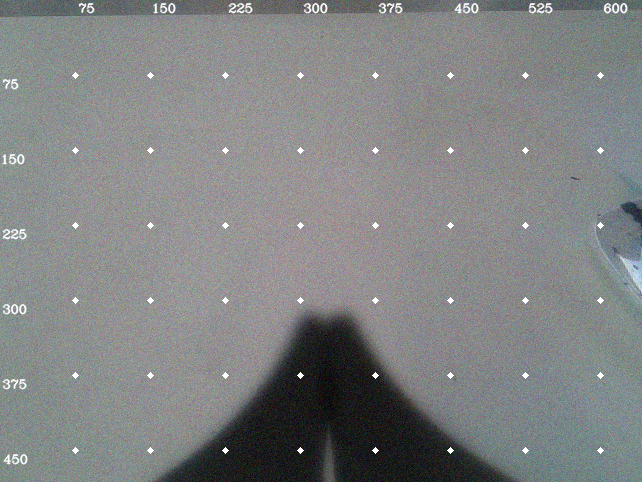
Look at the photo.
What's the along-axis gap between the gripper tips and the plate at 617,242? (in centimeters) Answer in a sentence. The along-axis distance from the fingertips to the plate at 617,242 works out to 19.6 cm.
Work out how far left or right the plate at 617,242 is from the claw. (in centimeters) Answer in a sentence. The lateral offset of the plate at 617,242 from the gripper fingertips is 19.1 cm right.
